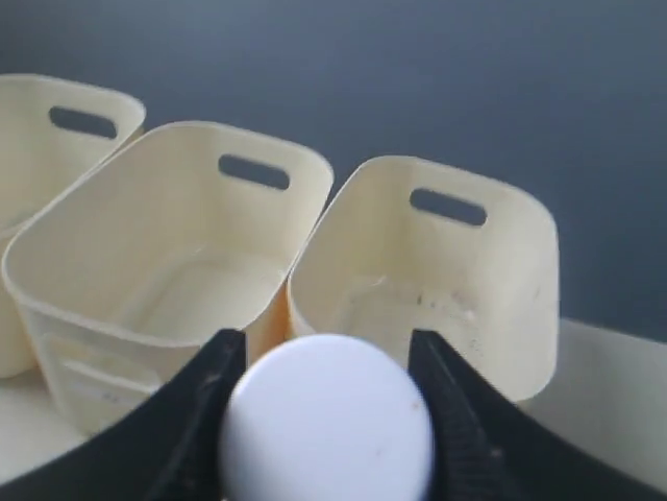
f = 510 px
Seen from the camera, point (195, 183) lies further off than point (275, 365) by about 42cm.
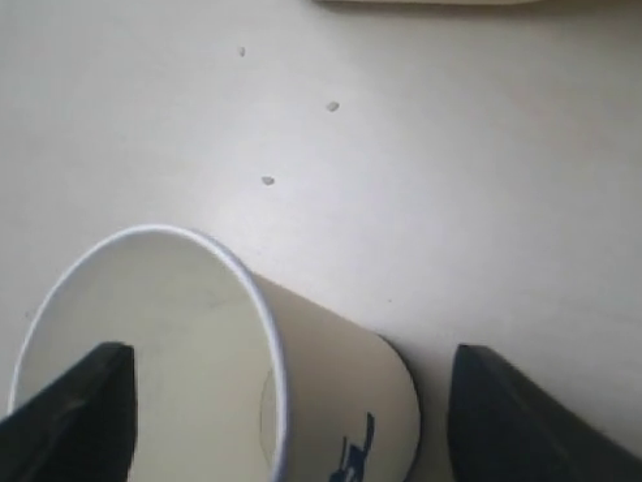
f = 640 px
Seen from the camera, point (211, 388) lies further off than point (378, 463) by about 4cm.
